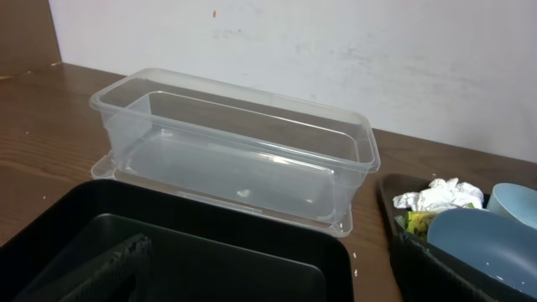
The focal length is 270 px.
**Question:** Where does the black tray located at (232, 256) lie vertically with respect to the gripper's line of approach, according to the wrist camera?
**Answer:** 145 millimeters down

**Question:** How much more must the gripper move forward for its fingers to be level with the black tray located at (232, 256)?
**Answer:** 130 millimeters

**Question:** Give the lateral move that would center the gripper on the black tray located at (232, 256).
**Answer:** 38 millimeters to the left

